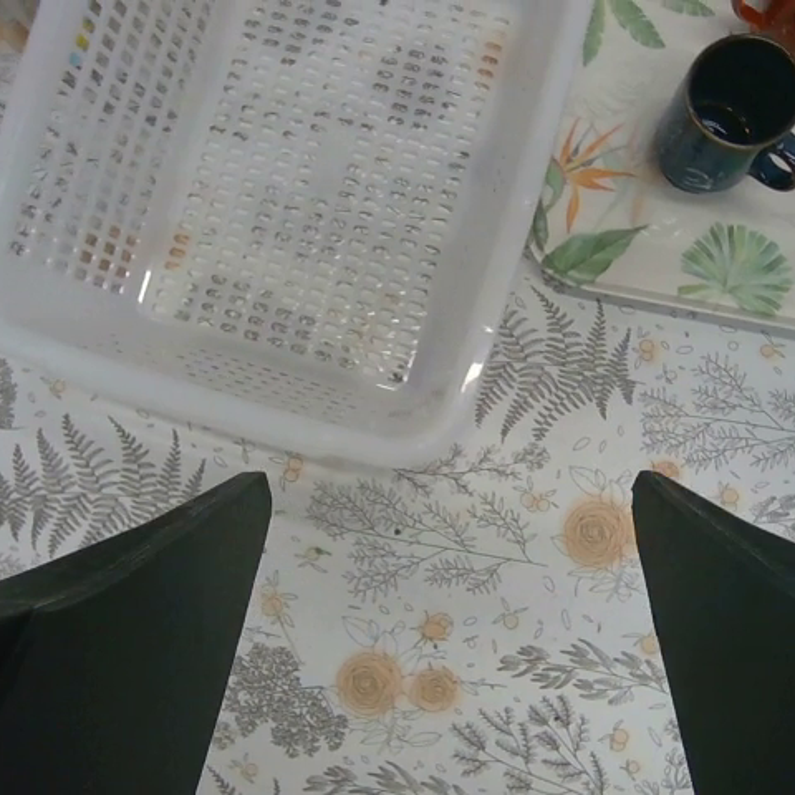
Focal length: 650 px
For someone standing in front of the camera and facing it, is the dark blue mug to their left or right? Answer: left
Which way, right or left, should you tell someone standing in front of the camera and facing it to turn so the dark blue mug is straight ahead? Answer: left
